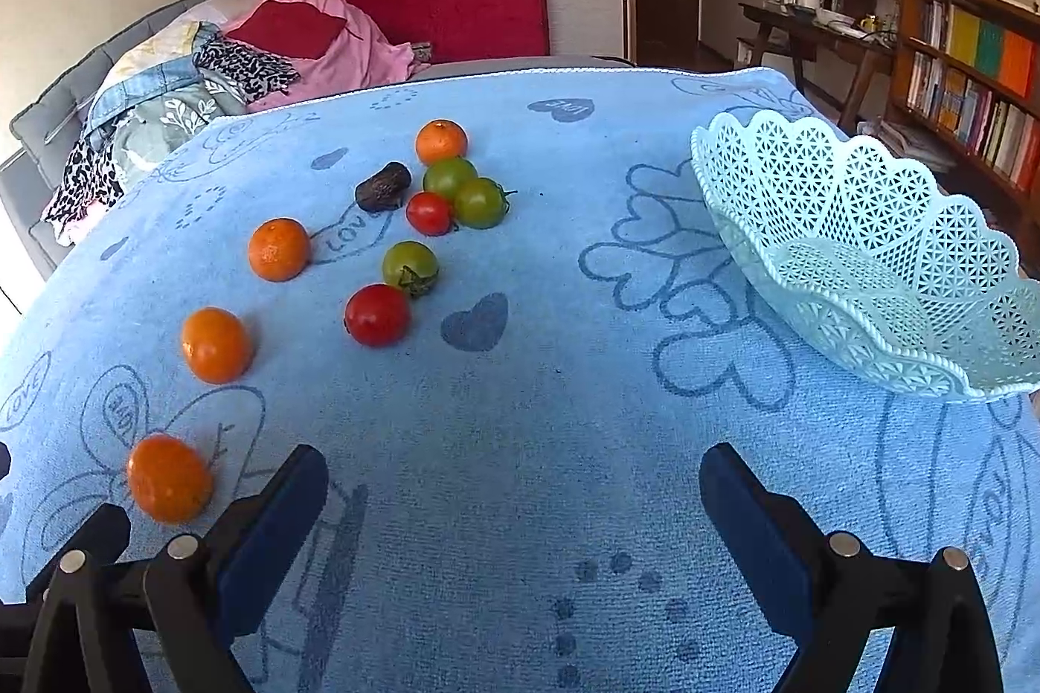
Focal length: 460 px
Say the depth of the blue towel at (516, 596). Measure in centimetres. 12.9
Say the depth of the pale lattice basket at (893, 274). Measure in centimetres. 20.2
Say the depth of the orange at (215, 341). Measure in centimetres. 18.6
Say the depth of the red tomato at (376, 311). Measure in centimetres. 19.8
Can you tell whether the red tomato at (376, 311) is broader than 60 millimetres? no
